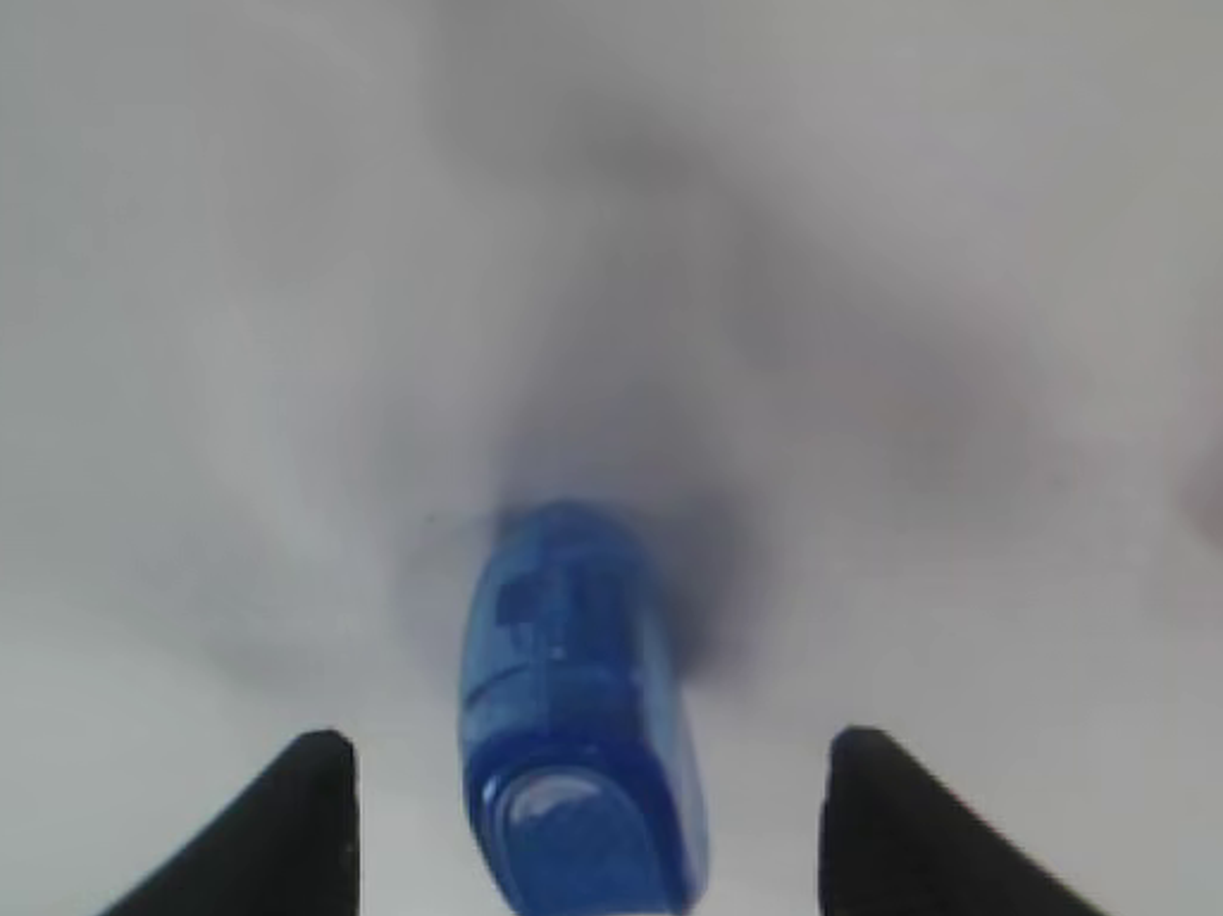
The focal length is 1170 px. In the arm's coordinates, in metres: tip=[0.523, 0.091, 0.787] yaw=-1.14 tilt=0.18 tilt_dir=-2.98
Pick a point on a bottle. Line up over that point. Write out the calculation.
Bottle: pixel (580, 778)
Spot straight below the gripper: (591, 817)
Offset right in the picture ≈ -0.001 m
Offset up in the picture ≈ 0.019 m
Picture right, in the arm's axes = (cos(yaw), sin(yaw)) = (cos(-1.14), sin(-1.14)) = (0.418, -0.909)
Picture up, in the arm's axes = (-sin(yaw), cos(yaw)) = (0.909, 0.418)
Move = offset right × picture right + offset up × picture up = -0.001 × (0.418, -0.909) + 0.019 × (0.909, 0.418) = (0.017, 0.009) m
New position = tip + move = (0.523, 0.091) + (0.017, 0.009) = (0.540, 0.100) m
Distance to move = √(0.017² + 0.009²) = 0.019 m
Already lined up (within 0.02 m)? 0.019 < 0.02, so yes
